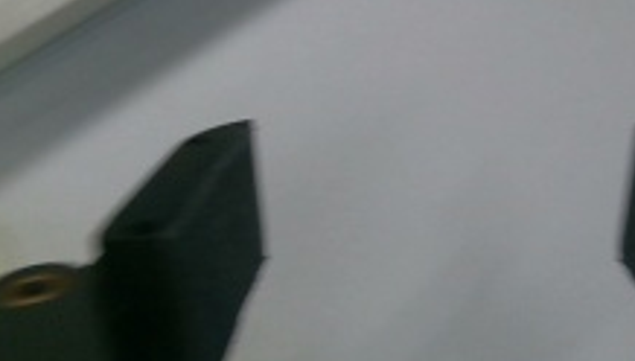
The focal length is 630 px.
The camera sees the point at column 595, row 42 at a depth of 215 mm.
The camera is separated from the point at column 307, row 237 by 185 mm.
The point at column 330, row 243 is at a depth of 183 mm.
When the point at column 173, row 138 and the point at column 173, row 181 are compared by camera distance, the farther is the point at column 173, row 138.
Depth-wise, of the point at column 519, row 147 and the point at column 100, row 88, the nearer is the point at column 519, row 147.
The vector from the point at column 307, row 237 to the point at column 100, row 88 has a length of 98 mm.
